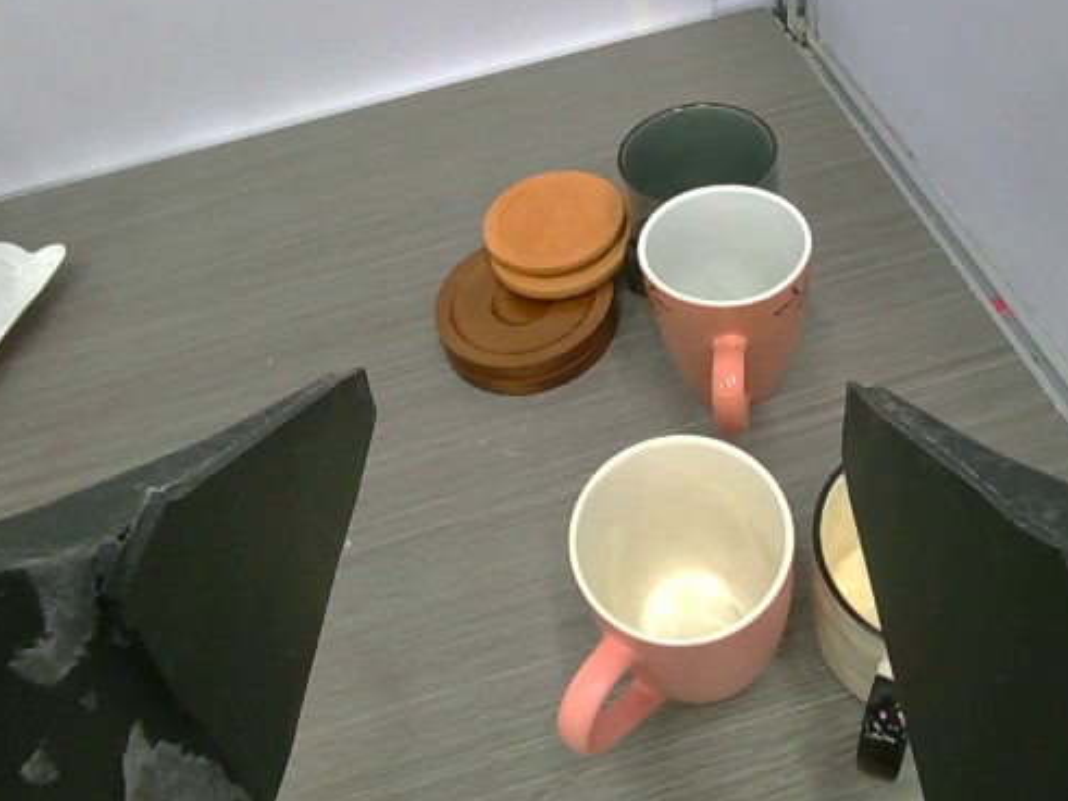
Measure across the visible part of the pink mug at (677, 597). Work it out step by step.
Physical size: about 9.8 cm
Opposite edges: (671, 696), (689, 435)
Size in pixels = sqrt((689 - 671)^2 + (696 - 435)^2) = 262 px
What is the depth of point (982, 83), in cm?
51.4
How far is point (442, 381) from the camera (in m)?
0.506
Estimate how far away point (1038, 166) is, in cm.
47.5
